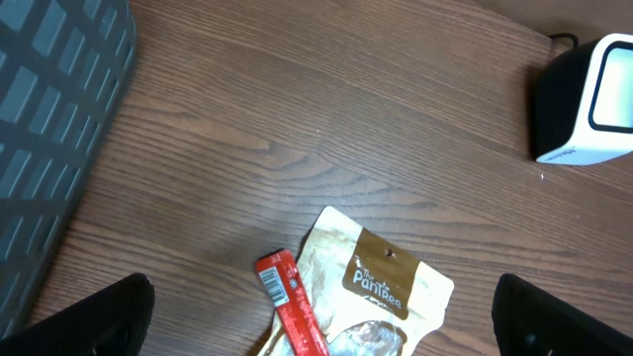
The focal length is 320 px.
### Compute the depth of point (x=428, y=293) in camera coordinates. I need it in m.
0.316

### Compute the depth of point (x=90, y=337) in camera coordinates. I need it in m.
0.070

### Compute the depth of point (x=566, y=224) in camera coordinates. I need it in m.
0.375

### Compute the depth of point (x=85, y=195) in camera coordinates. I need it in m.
0.274

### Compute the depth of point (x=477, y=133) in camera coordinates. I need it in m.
0.365

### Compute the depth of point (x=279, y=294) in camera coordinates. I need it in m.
0.280

